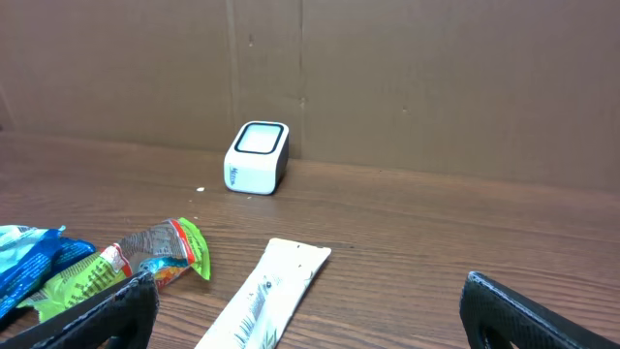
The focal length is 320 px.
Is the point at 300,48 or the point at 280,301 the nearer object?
the point at 280,301

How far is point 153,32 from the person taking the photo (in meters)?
0.63

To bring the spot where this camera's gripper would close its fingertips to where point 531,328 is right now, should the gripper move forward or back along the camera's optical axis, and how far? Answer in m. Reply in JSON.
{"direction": "back", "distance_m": 0.029}

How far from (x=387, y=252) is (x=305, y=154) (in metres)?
0.32

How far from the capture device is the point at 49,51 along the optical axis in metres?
0.71

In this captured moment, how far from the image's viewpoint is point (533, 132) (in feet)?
1.78

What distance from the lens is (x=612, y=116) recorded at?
1.668 ft

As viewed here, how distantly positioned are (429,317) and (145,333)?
11.39 inches

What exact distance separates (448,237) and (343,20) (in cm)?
39.3

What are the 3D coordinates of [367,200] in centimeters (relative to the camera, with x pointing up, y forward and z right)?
(-4.4, 51.0, 9.8)

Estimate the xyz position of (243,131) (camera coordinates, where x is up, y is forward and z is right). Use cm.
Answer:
(7.4, 56.0, -11.3)

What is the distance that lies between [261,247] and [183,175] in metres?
0.27

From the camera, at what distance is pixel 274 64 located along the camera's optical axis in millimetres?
602

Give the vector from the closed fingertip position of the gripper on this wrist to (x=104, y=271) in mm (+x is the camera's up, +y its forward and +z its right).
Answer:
(-52, 178, -178)

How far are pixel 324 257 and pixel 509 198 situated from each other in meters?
0.36

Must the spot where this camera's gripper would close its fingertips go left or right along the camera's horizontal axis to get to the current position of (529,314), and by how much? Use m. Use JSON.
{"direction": "right", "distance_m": 0.048}

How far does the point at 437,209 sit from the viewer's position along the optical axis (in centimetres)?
48.8

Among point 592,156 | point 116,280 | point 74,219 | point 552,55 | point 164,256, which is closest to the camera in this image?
point 116,280

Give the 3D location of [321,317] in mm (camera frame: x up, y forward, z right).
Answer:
(-141, 306, 14)

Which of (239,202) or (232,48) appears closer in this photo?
(239,202)

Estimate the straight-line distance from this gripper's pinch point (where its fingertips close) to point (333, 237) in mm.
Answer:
332

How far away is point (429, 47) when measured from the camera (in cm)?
53.1

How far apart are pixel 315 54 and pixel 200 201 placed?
33.0 centimetres

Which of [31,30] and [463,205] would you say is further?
[31,30]

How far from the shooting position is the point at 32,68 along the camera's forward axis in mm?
734

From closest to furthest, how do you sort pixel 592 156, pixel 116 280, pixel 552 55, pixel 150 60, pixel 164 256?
pixel 116 280
pixel 164 256
pixel 552 55
pixel 592 156
pixel 150 60

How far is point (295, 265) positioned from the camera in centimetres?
33.7
